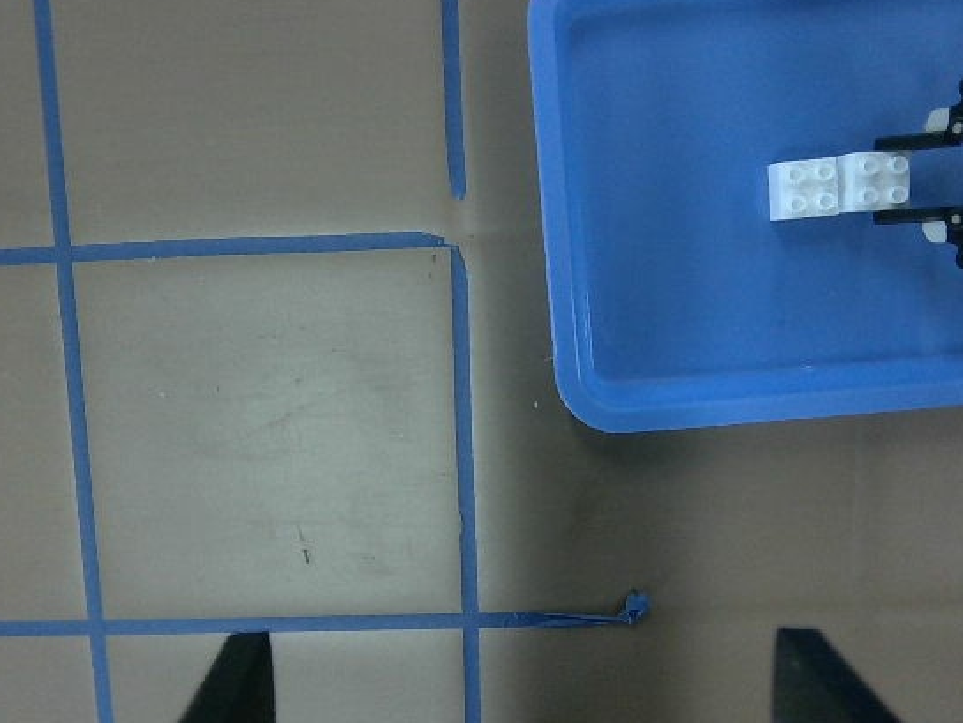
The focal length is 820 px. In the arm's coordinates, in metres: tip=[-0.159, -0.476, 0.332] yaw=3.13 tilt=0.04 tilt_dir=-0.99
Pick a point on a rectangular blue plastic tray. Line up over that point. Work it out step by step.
Rectangular blue plastic tray: at (697, 62)
Where the gripper would land: (502, 395)
Gap right in the image ≈ 0.115 m
Gap up in the image ≈ 0.193 m
Image right, in the arm's axes = (cos(yaw), sin(yaw)) = (cos(3.13), sin(3.13)) = (-1.000, 0.012)
Image up, in the arm's axes = (-sin(yaw), cos(yaw)) = (-0.012, -1.000)
Move = gap right * image right + gap up * image up = 0.115 * (-1.000, 0.012) + 0.193 * (-0.012, -1.000) = (-0.117, -0.192) m
Goal = tip + move = (-0.159, -0.476) + (-0.117, -0.192) = (-0.276, -0.668) m
Distance to move = sqrt((-0.117)^2 + (-0.192)^2) = 0.225 m
Lined up before moving (within 0.02 m)? 0.225 >= 0.02, so no
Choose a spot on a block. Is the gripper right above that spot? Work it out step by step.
Block: at (803, 186)
Where the gripper would land: (502, 395)
Gap right in the image ≈ 0.170 m
Gap up in the image ≈ 0.120 m
Image right, in the arm's axes = (cos(yaw), sin(yaw)) = (cos(3.13), sin(3.13)) = (-1.000, 0.012)
Image up, in the arm's axes = (-sin(yaw), cos(yaw)) = (-0.012, -1.000)
Move = gap right * image right + gap up * image up = 0.170 * (-1.000, 0.012) + 0.120 * (-0.012, -1.000) = (-0.171, -0.118) m
Goal = tip + move = (-0.159, -0.476) + (-0.171, -0.118) = (-0.330, -0.594) m
Distance to move = sqrt((-0.171)^2 + (-0.118)^2) = 0.208 m
Lined up (within 0.02 m)? 0.208 >= 0.02, so no
